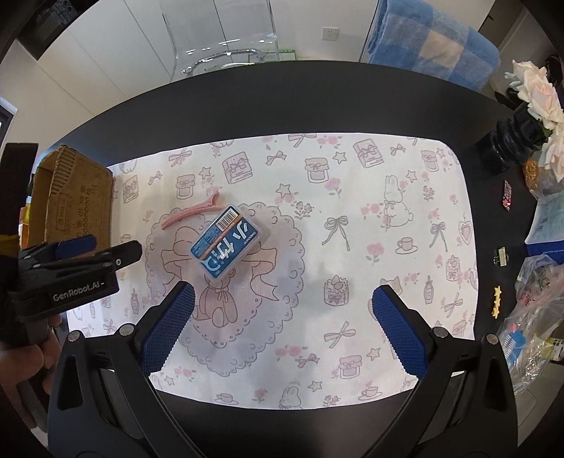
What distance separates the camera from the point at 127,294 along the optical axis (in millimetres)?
262

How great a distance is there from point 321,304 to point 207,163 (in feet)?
0.795

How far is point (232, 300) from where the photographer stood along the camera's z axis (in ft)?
0.834

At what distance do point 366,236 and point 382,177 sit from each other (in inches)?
3.39

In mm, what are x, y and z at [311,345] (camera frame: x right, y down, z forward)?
(36, 152, 239)

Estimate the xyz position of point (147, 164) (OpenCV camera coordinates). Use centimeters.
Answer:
(-21.9, -9.6, 29.7)

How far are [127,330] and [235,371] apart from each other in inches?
9.09

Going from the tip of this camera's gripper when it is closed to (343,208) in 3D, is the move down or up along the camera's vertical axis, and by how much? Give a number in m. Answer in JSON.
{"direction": "up", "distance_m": 0.056}

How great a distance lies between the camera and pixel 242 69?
32.1cm

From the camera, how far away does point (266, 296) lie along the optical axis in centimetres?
25.3

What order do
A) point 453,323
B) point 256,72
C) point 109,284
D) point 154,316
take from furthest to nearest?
point 256,72, point 453,323, point 109,284, point 154,316

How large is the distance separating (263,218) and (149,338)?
213 mm

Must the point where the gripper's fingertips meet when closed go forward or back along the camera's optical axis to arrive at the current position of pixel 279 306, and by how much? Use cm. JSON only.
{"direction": "forward", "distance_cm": 12.1}

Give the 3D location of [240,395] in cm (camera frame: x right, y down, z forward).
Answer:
(-5.8, 24.0, 22.9)

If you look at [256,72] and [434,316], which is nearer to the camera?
[434,316]

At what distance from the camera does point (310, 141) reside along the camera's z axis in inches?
11.22

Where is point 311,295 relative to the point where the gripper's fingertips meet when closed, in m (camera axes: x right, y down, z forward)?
(0.034, 0.050, 0.121)

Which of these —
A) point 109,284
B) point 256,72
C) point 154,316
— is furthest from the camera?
point 256,72

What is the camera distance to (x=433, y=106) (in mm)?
290

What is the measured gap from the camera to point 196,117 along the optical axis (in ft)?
1.004

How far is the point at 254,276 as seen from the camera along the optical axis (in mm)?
258

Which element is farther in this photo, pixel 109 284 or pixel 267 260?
pixel 267 260

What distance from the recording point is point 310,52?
3.051 ft

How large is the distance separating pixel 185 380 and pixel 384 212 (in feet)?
1.213

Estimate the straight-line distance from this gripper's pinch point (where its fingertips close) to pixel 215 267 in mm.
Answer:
129

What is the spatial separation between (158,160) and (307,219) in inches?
9.82

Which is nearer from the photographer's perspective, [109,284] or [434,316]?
[109,284]
